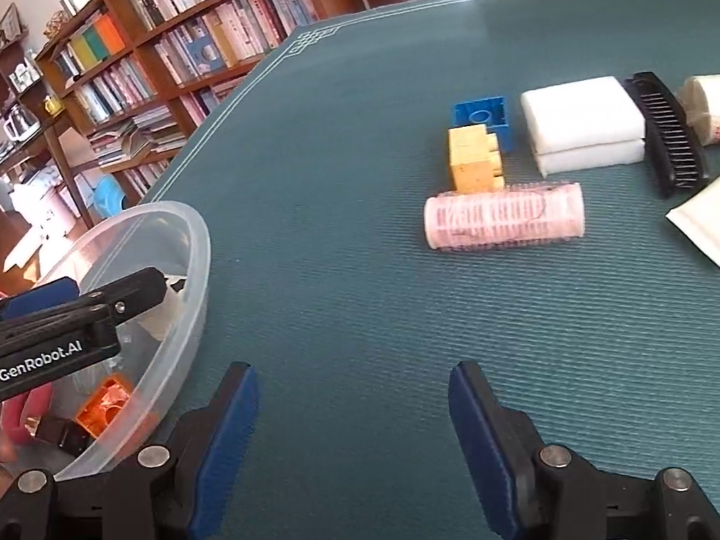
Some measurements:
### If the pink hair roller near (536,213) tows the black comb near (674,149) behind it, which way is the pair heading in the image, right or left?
left

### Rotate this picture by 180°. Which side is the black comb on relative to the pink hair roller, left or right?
left

